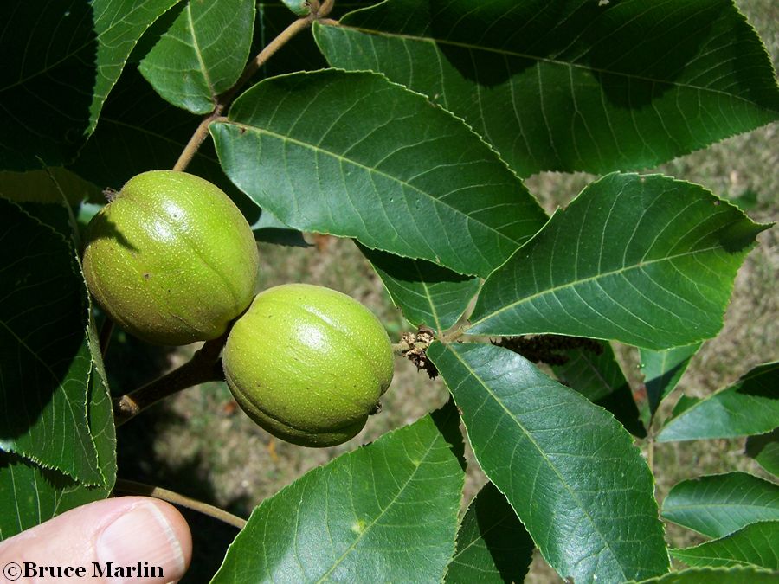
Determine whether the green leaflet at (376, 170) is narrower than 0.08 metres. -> yes
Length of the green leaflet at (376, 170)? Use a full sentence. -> The maximum extent of the green leaflet at (376, 170) is roughly 0.079 metres.
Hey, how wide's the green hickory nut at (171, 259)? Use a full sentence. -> Measured across, the green hickory nut at (171, 259) comes to 0.038 metres.
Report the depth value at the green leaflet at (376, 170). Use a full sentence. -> The green leaflet at (376, 170) is at a depth of 0.257 metres.
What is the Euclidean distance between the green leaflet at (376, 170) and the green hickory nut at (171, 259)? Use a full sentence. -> Between the green leaflet at (376, 170) and the green hickory nut at (171, 259), the distance is 0.054 metres.
